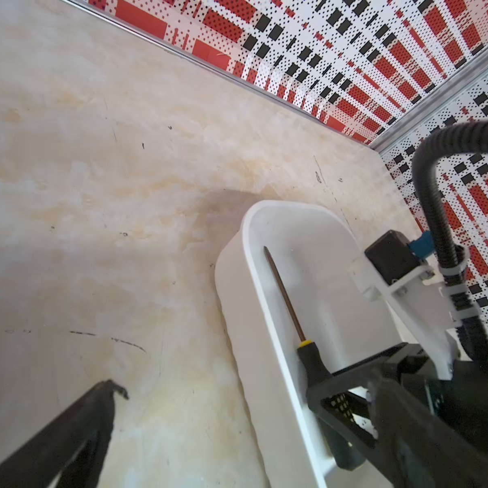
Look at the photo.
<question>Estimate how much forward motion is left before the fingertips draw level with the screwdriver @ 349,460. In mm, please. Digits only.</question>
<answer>56</answer>
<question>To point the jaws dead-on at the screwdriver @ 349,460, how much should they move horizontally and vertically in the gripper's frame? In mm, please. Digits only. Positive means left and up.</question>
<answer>(-85, -152)</answer>
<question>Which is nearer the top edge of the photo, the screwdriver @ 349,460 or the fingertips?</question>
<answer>the fingertips</answer>
